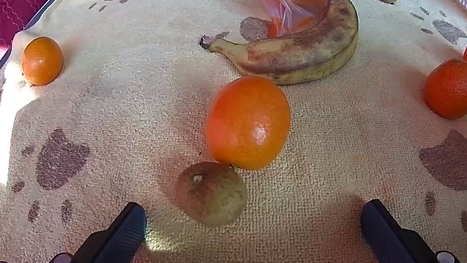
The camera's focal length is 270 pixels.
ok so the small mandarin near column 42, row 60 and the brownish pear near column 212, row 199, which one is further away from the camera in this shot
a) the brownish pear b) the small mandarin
b) the small mandarin
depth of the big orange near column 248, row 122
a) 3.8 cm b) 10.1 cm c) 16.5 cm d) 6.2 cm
b) 10.1 cm
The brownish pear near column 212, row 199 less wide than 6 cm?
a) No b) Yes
b) Yes
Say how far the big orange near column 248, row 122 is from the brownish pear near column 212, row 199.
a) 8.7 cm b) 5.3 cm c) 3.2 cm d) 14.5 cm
c) 3.2 cm
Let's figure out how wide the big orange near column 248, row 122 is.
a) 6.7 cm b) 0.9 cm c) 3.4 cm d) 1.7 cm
c) 3.4 cm
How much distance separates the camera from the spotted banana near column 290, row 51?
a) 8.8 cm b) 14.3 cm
b) 14.3 cm
